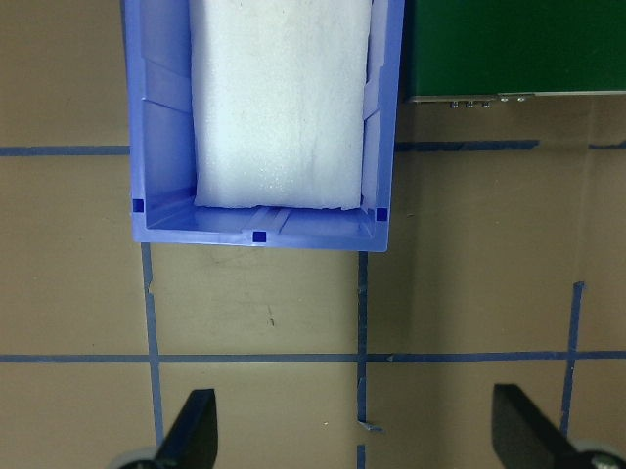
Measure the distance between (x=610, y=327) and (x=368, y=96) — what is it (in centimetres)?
38.5

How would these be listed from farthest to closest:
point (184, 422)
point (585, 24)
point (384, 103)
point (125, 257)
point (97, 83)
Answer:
point (125, 257)
point (97, 83)
point (585, 24)
point (384, 103)
point (184, 422)

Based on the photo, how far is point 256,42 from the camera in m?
0.428

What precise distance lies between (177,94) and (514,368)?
0.469 meters

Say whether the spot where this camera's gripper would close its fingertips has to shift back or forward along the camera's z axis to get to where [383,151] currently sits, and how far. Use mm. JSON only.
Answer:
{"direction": "forward", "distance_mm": 191}

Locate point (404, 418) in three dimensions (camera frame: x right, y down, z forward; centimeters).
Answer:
(10.4, 22.1, 53.8)

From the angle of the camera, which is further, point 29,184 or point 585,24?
point 29,184

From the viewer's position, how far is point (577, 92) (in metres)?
0.397

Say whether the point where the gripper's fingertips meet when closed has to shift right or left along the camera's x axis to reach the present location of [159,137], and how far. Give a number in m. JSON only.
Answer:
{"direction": "left", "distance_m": 0.143}

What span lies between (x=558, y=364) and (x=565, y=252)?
134 millimetres

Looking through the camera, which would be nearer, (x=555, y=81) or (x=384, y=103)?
(x=384, y=103)

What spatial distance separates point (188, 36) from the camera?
0.431m

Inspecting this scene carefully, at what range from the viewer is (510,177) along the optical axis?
485mm

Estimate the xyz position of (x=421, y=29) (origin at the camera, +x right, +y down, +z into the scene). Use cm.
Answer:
(9.0, -17.6, 39.0)

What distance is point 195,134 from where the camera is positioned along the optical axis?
442 mm

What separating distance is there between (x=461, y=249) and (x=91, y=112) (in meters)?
0.424

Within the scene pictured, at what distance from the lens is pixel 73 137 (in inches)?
18.95

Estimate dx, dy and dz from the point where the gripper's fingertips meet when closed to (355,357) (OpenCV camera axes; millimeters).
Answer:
(32, 85, 363)

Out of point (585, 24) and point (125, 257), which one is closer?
point (585, 24)

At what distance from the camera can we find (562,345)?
20.47 inches

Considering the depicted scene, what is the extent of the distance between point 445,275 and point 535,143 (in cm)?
16.9

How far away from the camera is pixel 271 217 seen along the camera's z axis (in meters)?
0.424

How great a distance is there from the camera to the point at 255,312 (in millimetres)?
515

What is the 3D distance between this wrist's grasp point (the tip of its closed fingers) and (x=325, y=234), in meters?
0.210

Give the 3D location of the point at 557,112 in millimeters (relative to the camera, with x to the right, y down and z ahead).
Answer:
(251, -127, 472)

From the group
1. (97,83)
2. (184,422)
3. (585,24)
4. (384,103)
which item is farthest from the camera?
(97,83)

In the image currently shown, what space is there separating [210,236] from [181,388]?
265 millimetres
